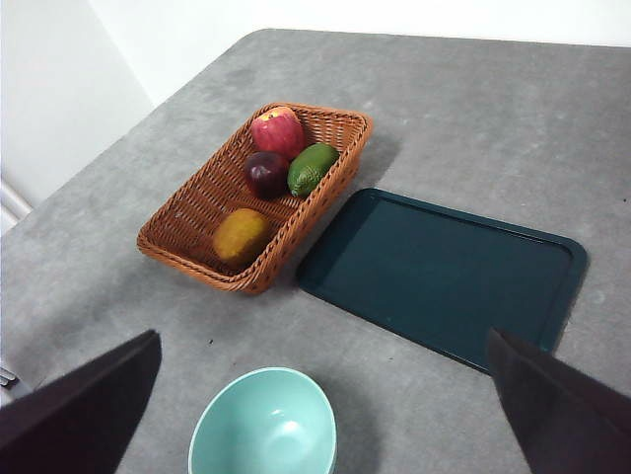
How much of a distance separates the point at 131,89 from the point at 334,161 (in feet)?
3.933

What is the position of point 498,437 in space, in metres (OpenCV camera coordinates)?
(0.137, 0.159, 0.351)

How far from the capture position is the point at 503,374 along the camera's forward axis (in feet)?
0.366

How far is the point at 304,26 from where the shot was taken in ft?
3.008

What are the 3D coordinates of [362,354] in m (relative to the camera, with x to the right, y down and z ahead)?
(0.037, 0.113, 0.427)

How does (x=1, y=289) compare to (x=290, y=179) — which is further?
(x=1, y=289)

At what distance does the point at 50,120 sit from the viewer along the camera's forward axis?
1.332 m

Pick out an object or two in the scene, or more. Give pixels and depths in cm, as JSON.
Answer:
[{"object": "fruit", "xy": [241, 233], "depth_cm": 50.0}]

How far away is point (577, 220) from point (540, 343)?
151 mm

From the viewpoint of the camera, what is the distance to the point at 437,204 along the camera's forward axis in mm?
512

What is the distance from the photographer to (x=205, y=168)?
1.933 ft

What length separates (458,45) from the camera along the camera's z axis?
72.5 centimetres

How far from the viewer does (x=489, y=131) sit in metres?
0.577

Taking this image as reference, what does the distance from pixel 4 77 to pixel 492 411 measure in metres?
1.425

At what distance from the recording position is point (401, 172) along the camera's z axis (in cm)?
57.2

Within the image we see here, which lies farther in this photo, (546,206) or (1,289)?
(1,289)

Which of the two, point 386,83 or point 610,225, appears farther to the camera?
point 386,83

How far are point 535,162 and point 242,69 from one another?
0.595 m
